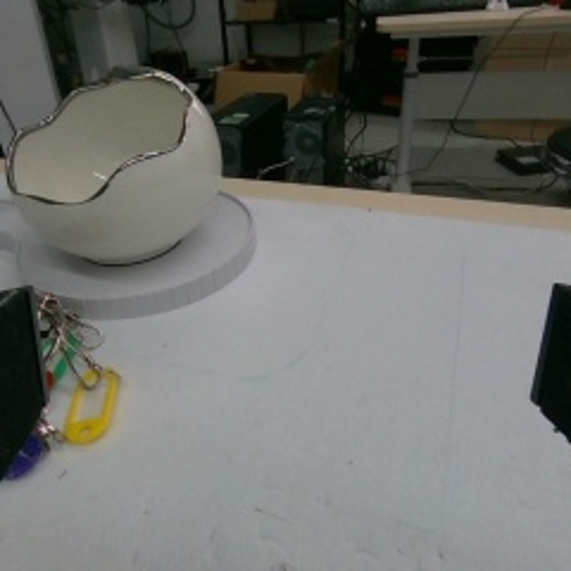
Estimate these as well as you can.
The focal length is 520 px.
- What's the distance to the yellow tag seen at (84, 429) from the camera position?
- 23.5 centimeters or so.
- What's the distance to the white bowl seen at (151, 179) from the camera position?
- 28.2 centimeters or so.
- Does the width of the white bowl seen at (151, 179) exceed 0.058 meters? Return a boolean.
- True
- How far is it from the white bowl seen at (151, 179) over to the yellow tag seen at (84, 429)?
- approx 13.4 centimeters
